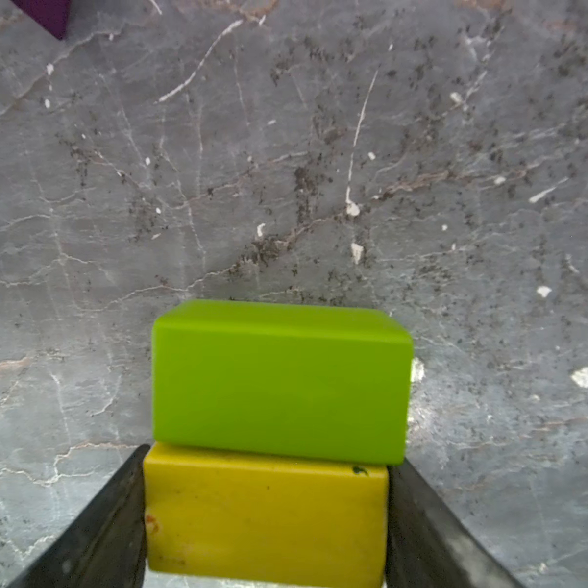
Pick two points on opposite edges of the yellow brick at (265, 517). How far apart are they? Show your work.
True size ≈ 5.6 cm
Edges: (145, 507), (386, 529)
Apparent size = √((386 − 145)² + (529 − 507)²) = 242 px
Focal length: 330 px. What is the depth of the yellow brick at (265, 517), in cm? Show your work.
Depth = focal length × true size ÷ apparent size = 330 × 5.6 ÷ 242 = 7.6 cm
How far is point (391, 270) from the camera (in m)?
0.099
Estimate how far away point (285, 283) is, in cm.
10.2
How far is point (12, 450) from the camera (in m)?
0.117
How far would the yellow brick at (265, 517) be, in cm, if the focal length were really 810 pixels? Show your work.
Depth = focal length × true size ÷ apparent size = 810 × 5.6 ÷ 242 = 18.7 cm
